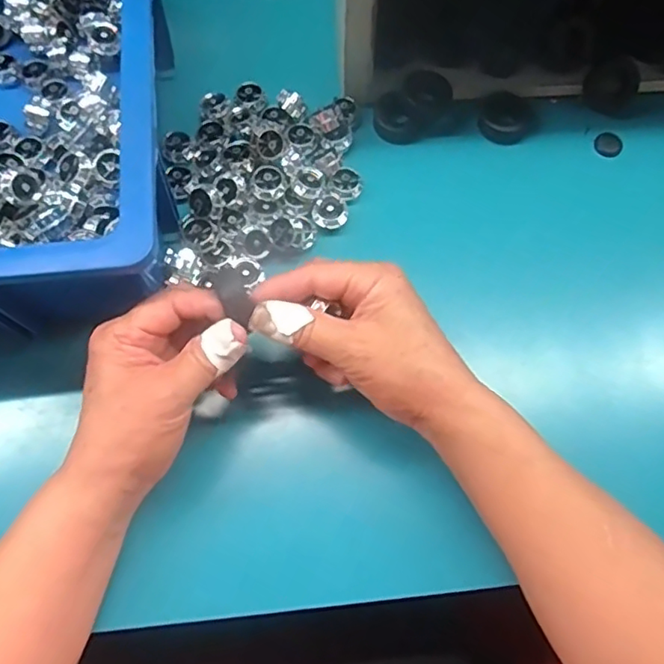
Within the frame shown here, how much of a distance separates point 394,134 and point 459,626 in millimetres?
426

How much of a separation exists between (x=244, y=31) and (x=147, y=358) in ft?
1.220

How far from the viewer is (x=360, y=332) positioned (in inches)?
11.81

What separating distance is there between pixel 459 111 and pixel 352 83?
88 mm

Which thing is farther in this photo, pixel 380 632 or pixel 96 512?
pixel 380 632

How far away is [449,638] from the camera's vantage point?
0.514m

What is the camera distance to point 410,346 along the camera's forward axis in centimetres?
30.3

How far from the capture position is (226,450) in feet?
1.229

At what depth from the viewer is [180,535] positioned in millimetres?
354

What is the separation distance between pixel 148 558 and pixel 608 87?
49.1 centimetres

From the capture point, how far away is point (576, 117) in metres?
0.483

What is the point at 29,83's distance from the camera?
0.444 metres

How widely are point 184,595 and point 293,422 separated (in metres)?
0.120

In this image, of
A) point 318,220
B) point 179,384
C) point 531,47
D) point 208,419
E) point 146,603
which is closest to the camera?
point 179,384

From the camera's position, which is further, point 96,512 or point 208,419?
point 208,419

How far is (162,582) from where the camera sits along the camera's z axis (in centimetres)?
34.2

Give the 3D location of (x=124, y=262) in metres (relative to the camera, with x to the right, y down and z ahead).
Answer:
(-0.104, -0.035, 0.292)

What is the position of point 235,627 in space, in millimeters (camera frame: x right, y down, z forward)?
(-76, 233, 458)

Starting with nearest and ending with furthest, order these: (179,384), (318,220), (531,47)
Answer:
(179,384) → (318,220) → (531,47)

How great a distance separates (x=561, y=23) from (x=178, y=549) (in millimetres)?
474

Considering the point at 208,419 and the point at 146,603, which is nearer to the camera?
the point at 146,603

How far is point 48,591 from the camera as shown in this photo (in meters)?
0.293

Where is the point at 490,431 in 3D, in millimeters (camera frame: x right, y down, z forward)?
(82, 51, 299)
